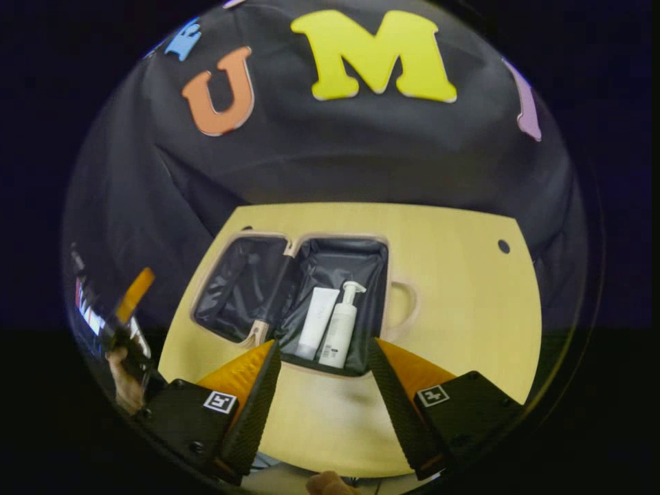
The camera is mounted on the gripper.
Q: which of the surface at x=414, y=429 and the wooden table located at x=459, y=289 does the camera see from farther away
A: the wooden table located at x=459, y=289
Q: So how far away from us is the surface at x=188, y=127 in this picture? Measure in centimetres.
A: 47.5 cm
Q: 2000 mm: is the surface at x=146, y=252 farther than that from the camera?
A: no
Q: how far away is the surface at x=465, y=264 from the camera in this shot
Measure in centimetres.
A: 46.3 cm
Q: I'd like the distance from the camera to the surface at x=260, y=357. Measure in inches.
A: 4.4 in
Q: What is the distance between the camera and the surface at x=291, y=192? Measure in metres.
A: 0.680 m
